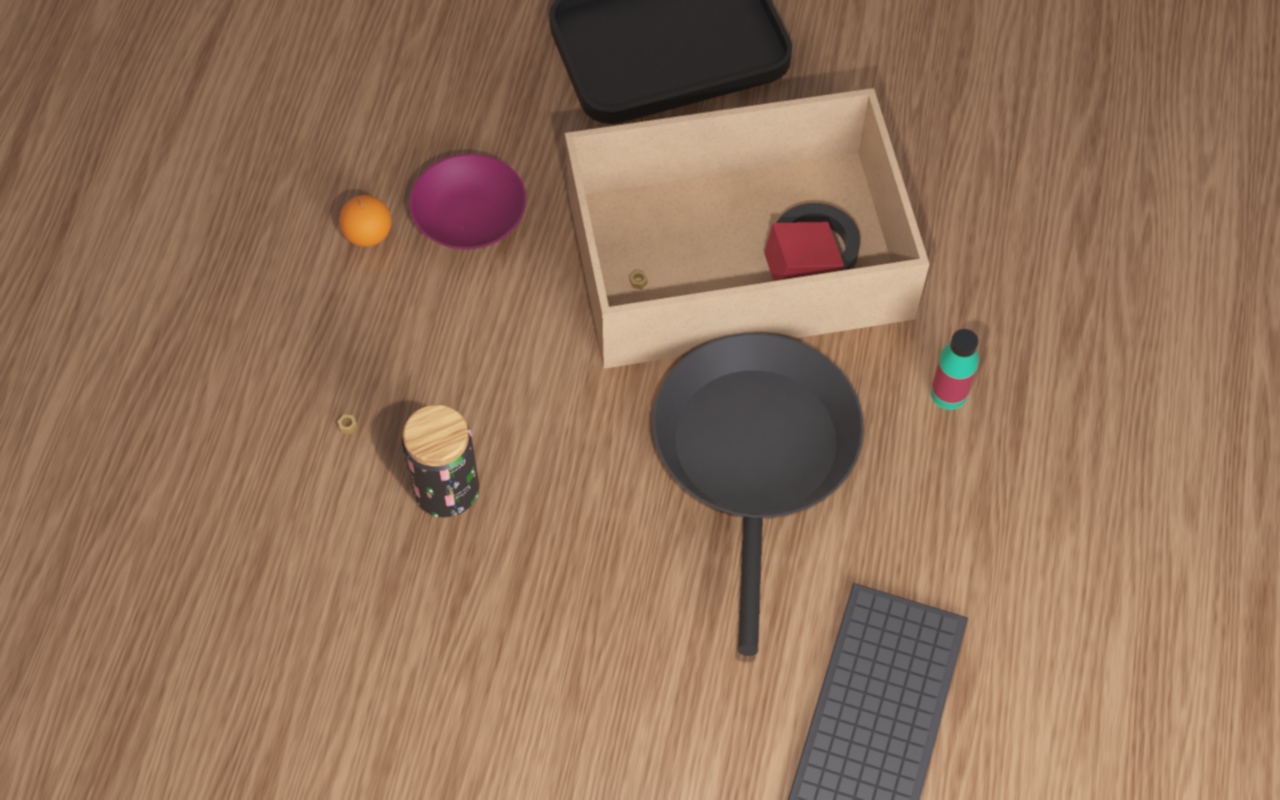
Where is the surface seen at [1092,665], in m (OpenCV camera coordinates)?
(0.491, 0.288, 1.977)

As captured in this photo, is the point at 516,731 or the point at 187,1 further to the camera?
the point at 187,1

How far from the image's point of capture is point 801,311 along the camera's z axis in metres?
2.13

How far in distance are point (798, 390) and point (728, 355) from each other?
9.2 cm

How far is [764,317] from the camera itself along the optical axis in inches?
83.64

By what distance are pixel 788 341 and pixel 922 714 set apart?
0.46 m

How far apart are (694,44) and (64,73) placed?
2.699 feet

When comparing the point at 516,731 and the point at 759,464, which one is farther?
the point at 759,464

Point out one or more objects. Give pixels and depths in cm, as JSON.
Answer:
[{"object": "pan", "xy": [757, 438], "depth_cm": 210.8}, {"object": "bowl", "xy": [468, 201], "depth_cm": 227.1}]

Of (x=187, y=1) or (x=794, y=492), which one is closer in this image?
(x=794, y=492)

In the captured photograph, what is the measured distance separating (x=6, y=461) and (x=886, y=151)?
108.7 centimetres

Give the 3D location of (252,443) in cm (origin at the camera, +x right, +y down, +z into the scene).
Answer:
(-44.8, 5.0, 210.7)

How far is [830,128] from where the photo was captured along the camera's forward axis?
2.25 metres

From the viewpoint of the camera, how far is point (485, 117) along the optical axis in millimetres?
2341

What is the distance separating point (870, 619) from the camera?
1984 millimetres

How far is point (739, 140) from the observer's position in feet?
7.35

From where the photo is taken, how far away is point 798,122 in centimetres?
223.2

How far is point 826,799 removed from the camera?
1.89 metres
